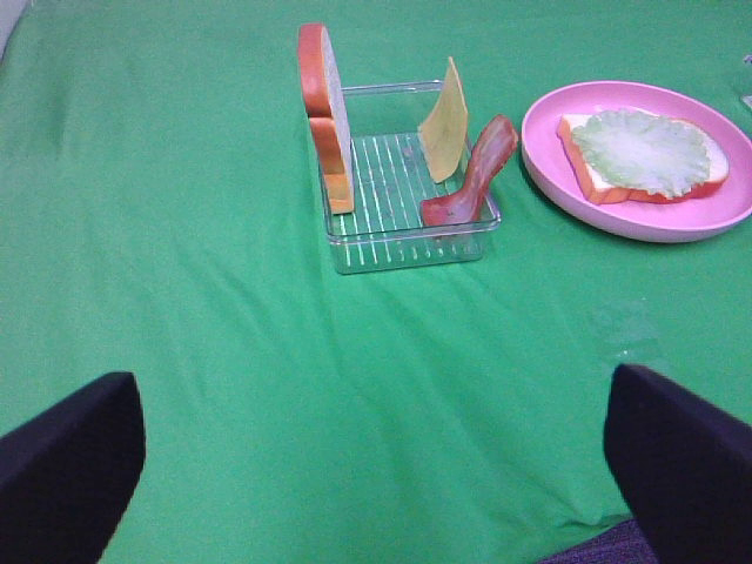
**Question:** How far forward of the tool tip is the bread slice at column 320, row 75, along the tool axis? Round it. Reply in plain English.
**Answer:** The bread slice at column 320, row 75 lies ahead of the gripper tips, along the gripper axis, by 13 in.

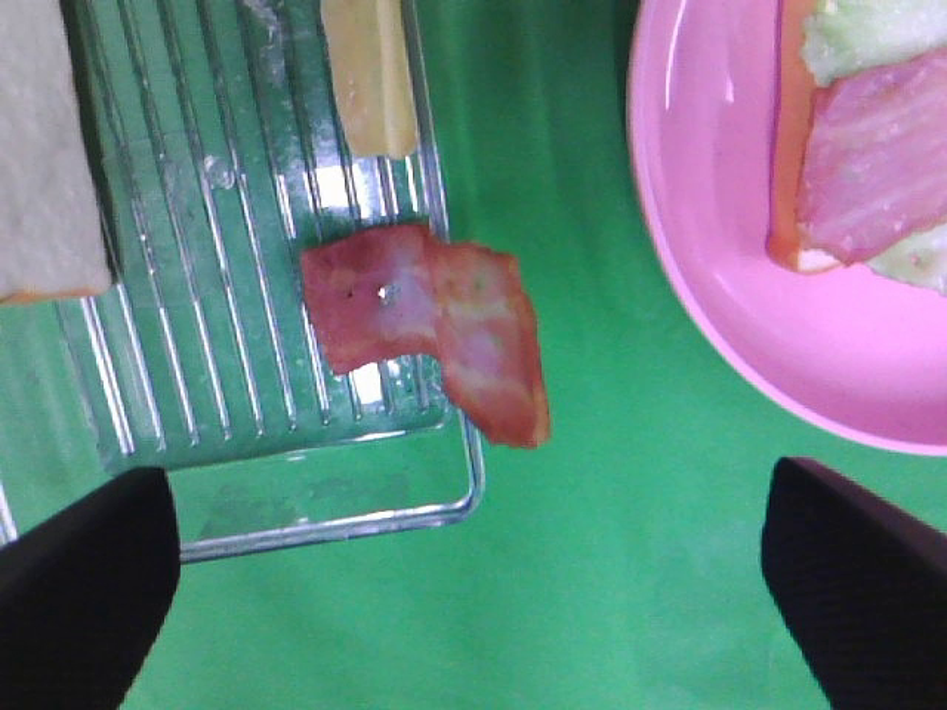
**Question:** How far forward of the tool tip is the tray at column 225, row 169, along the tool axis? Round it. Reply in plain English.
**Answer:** The tray at column 225, row 169 lies ahead of the gripper tips, along the gripper axis, by 5 in.

